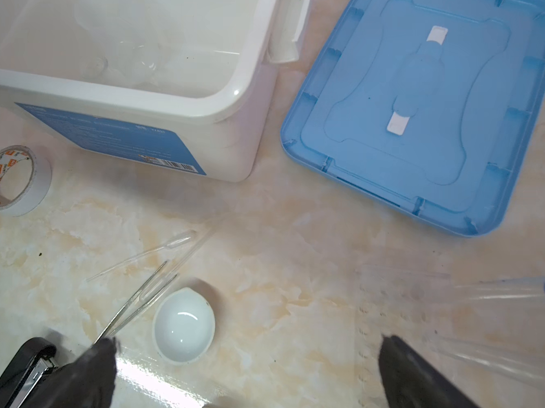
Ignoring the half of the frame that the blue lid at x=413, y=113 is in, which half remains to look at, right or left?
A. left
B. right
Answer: A.
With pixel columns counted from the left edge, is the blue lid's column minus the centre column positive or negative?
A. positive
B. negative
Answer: A.
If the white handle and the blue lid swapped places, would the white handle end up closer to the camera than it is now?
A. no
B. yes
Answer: A.
